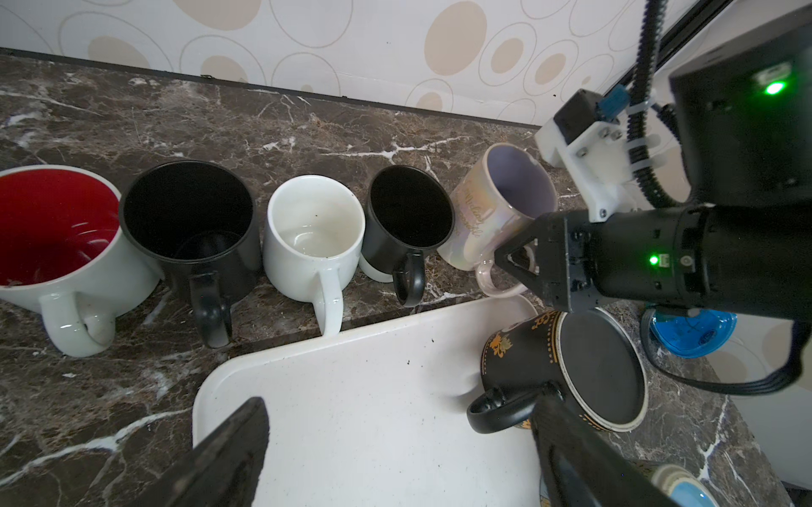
how should the end effector move to reach the purple-lined mug at <492, 187>, relative to itself
Use centimetres. No need to be exact. That's 8 cm right, 2 cm up and 19 cm forward.
Distance of the black mug at <407, 208> from the lens in centimetres? No need to be exact. It's about 32 cm away.
What lateral correction lines the TCP up with the black mug at <407, 208> in centimetres? No need to be exact. Close to 1 cm right.
